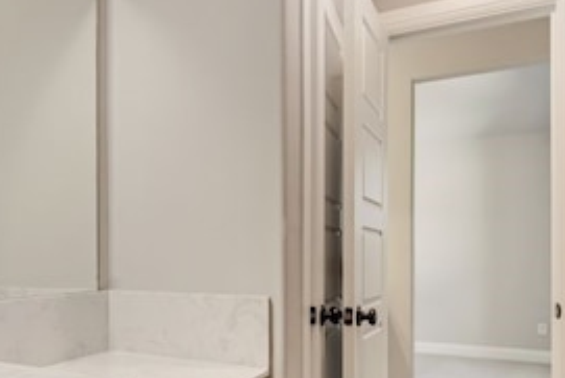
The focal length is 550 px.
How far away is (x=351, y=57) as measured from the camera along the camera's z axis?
1900mm

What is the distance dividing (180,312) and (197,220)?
0.92ft

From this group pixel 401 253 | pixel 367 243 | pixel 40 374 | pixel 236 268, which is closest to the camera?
pixel 40 374

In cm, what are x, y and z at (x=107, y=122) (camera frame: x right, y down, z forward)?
(-59, -22, 177)

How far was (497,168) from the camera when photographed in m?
6.33

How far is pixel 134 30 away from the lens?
5.79 ft

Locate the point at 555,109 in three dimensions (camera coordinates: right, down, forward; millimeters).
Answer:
(931, -260, 2321)

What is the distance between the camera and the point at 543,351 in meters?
6.06

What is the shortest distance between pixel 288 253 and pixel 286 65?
515 millimetres

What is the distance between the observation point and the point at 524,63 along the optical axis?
136 inches

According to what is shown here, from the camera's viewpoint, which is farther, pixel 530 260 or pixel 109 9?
pixel 530 260

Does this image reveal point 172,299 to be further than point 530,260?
No

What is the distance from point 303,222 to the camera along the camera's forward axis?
1651mm

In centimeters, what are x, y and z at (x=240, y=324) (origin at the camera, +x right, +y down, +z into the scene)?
(-13, 38, 153)

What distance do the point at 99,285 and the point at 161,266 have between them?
23cm

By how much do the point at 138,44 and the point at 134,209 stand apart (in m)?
0.52

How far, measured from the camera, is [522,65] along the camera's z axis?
3486mm

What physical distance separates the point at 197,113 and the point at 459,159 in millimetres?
5259

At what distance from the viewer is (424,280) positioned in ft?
21.7

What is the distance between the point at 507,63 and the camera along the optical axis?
3.48m

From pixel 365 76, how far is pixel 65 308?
1231mm

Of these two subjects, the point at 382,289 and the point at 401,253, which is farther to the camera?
the point at 401,253

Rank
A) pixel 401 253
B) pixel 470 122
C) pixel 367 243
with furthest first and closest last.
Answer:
pixel 470 122 → pixel 401 253 → pixel 367 243
